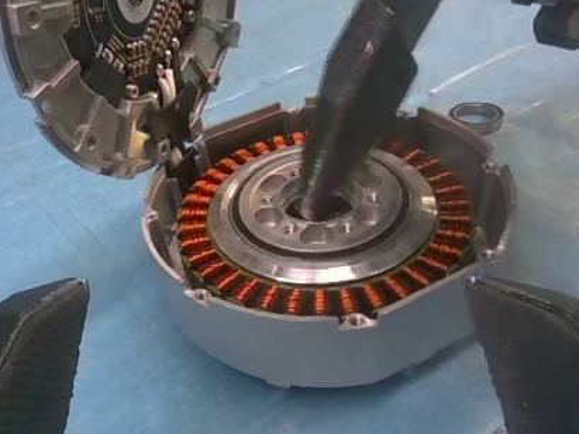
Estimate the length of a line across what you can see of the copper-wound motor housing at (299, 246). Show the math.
Actual size ≈ 8.7 cm
Endpoints: (148, 242), (500, 252)
Size in pixels = √((500 − 148)² + (252 − 242)²) = 352 px
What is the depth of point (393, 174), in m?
0.16
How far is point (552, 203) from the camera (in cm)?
18.8
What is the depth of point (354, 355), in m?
0.13
